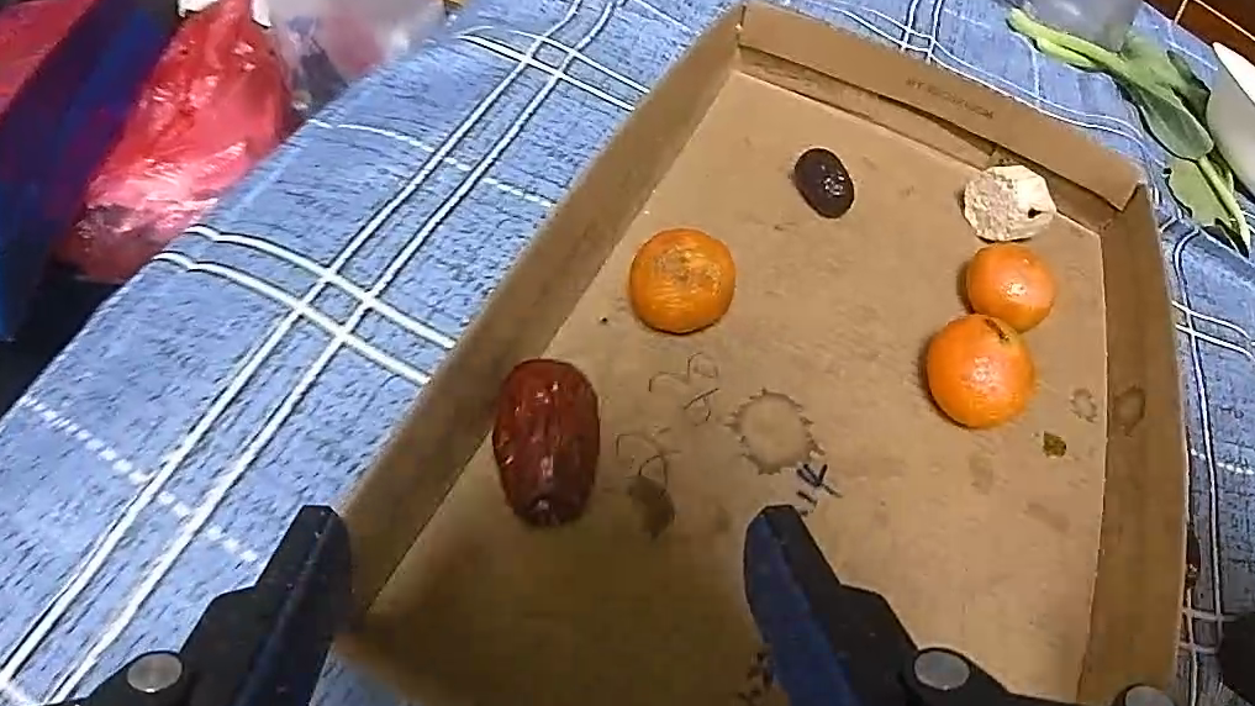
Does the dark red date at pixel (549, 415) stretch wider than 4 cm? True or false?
false
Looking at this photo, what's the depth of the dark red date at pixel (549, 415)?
18.9 cm
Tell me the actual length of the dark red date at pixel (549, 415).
4.3 cm
